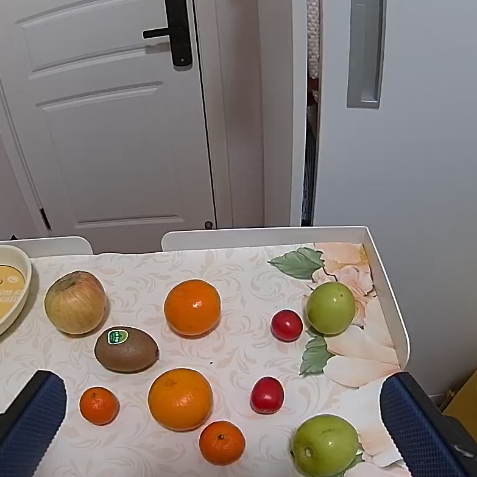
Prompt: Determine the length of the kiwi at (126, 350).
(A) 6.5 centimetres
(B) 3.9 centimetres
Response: (A) 6.5 centimetres

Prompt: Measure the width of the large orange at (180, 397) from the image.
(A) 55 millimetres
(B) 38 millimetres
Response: (A) 55 millimetres

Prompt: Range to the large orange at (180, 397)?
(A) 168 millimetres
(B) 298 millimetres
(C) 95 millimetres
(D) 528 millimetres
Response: (B) 298 millimetres

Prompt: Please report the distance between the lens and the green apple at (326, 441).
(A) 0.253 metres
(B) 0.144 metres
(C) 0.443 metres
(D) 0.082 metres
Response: (A) 0.253 metres

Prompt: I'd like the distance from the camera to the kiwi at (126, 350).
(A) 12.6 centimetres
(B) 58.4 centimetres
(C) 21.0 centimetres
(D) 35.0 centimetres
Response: (D) 35.0 centimetres

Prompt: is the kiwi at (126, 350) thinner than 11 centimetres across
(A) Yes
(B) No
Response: (A) Yes

